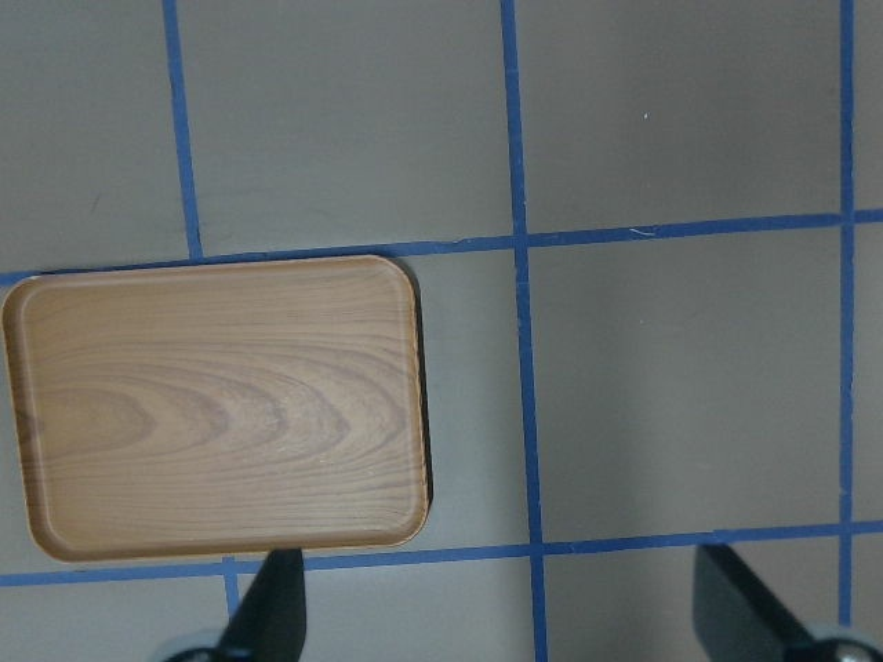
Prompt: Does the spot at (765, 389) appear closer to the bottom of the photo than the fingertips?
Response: No

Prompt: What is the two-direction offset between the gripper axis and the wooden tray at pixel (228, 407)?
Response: 7.2 inches to the left and 1.5 inches down

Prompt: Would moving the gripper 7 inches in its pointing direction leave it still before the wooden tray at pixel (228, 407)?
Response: Yes

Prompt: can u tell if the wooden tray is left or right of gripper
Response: Left

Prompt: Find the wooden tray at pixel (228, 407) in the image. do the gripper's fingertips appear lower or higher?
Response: Lower

